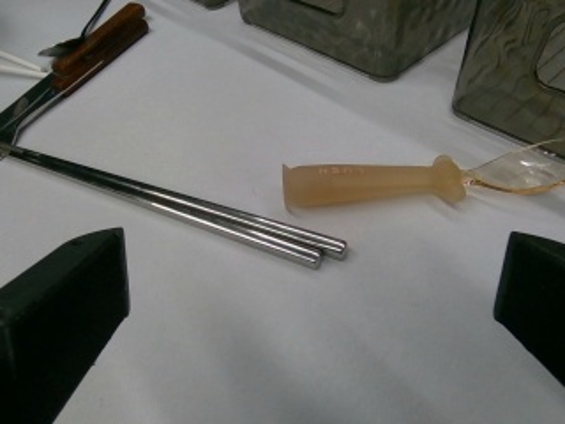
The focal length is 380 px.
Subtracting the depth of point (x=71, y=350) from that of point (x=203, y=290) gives 0.093 m.
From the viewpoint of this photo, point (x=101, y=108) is 0.253 m away.
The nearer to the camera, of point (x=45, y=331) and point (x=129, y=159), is point (x=45, y=331).
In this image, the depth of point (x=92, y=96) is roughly 0.264 m.
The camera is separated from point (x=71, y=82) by 0.266 m.
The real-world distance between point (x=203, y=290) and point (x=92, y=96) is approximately 0.185 m.
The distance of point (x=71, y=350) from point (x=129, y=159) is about 0.167 m.
